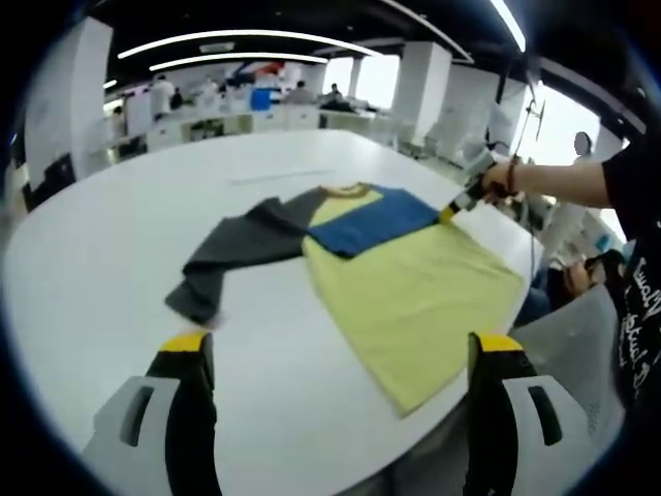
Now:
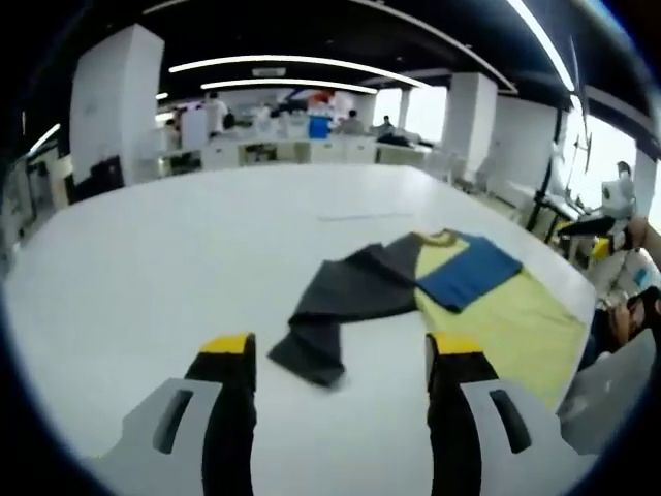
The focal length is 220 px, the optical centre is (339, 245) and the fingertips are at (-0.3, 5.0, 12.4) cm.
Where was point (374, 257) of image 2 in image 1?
[268, 210]
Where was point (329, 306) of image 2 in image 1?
[217, 255]
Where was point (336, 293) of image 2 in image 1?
[225, 244]
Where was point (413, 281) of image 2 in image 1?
[304, 230]
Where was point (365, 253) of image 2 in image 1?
[260, 207]
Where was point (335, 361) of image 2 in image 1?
[209, 301]
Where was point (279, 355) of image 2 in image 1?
[172, 300]
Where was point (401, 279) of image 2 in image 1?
[292, 228]
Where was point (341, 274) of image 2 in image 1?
[235, 227]
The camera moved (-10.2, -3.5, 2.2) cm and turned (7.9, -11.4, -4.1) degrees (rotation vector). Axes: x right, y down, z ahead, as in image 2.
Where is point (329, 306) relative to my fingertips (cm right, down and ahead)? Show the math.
Same point in image 1: (217, 255)
Lens distortion: too large to triangulate
Estimated depth ≈ 27.5 cm
Right of the camera ≈ -1.2 cm
Down from the camera ≈ 7.8 cm
From the fingertips = (right, down, depth) - fingertips = (-1.2, 7.8, 27.5) - (-0.3, 5.0, 12.4) = (-0.9, 2.8, 15.1) cm
Between the fingers? no
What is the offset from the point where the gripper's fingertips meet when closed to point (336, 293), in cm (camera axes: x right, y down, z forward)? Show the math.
Same point in image 1: (225, 244)
Lens distortion: too large to triangulate
Estimated depth ≈ 29.9 cm
Right of the camera ≈ -0.4 cm
Down from the camera ≈ 6.7 cm
From the fingertips = (right, down, depth) - fingertips = (-0.4, 6.7, 29.9) - (-0.3, 5.0, 12.4) = (-0.1, 1.7, 17.5) cm
Between the fingers? no
